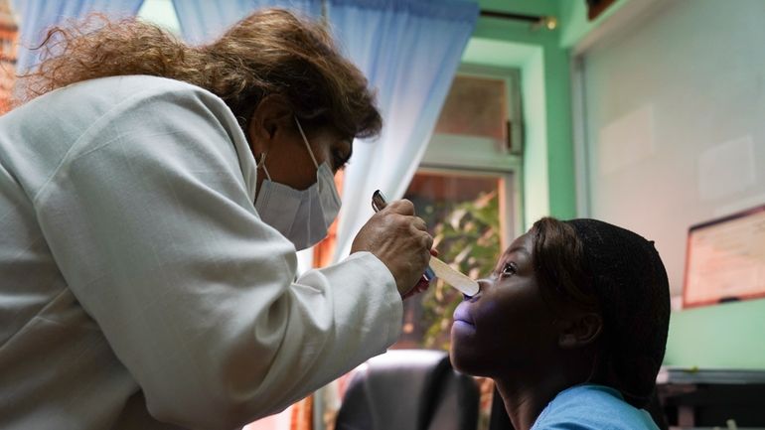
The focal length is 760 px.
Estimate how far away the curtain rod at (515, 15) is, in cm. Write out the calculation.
Edges: (479, 12), (542, 19)
Physical size ≈ 25.0 cm
Size in the image = sqrt((542 - 479)^2 + (19 - 12)^2) = 63 px
Depth = focal length * physical size / size in the image = 760 * 25.0 / 63 = 301.6 cm
